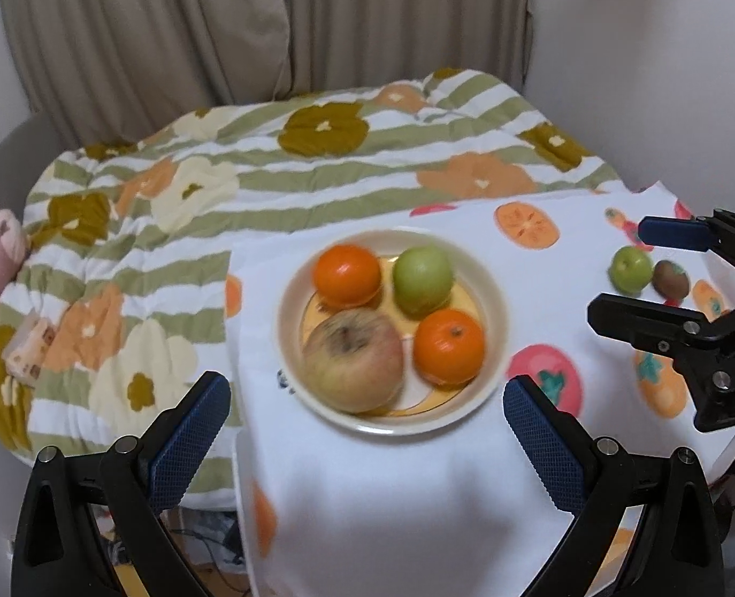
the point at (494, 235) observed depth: 35.1 cm
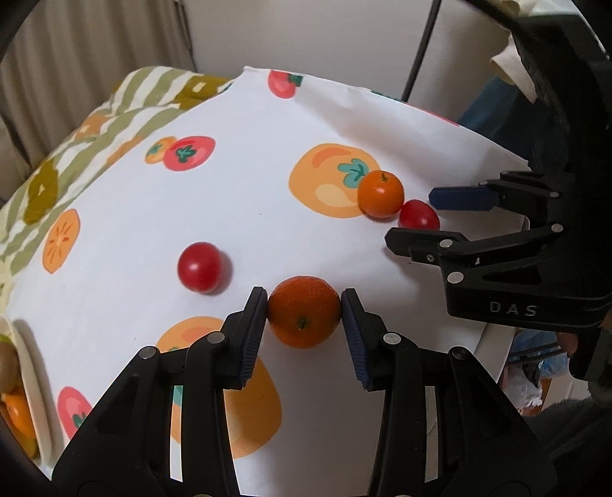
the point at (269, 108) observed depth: 25.9 cm
